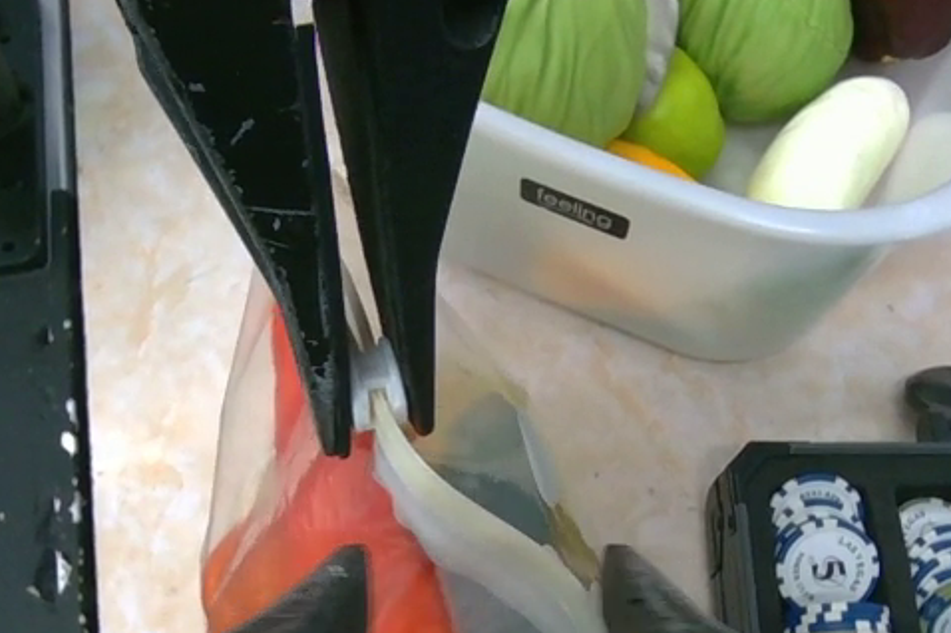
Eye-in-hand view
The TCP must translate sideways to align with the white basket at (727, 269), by 87 millimeters to the right.
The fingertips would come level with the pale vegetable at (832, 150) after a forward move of 286 millimeters.
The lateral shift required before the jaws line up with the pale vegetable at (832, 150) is 158 millimeters to the right.
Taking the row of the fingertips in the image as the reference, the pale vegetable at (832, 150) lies above it.
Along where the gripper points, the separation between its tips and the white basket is 180 millimeters.
